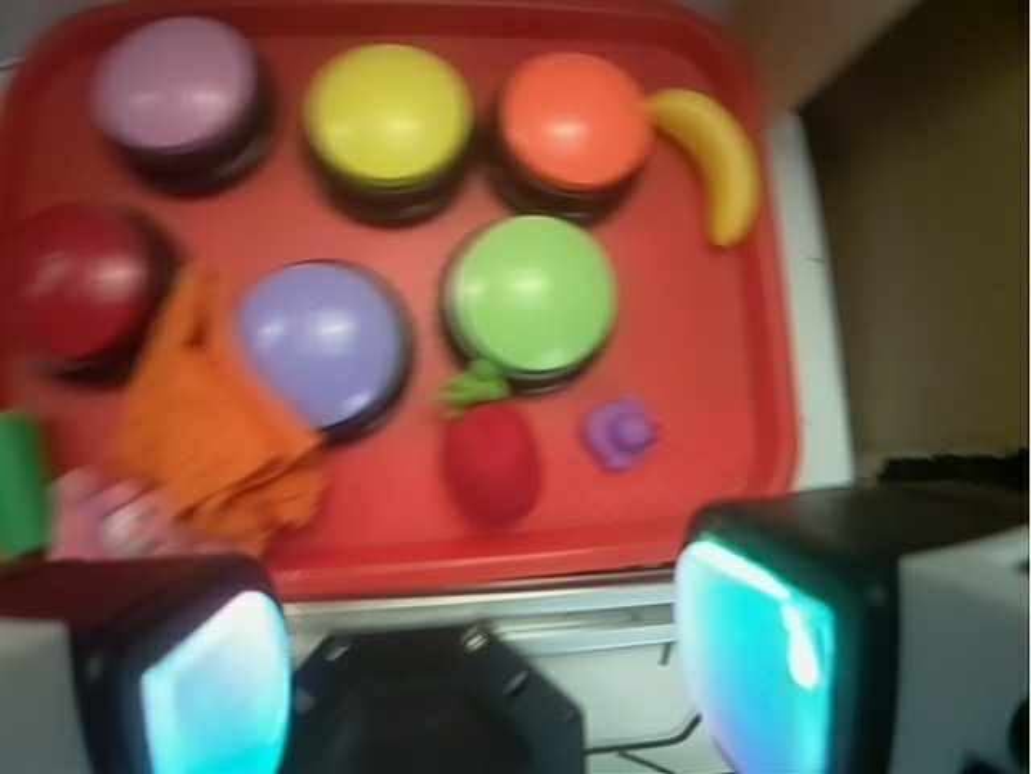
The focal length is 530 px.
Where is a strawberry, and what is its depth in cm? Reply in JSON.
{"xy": [492, 460], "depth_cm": 22.1}
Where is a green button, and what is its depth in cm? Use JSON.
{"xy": [532, 289], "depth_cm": 23.6}
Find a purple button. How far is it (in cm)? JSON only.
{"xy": [178, 84], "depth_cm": 23.0}
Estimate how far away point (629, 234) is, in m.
0.281
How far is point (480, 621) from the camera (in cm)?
23.6
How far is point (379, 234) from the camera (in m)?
0.266
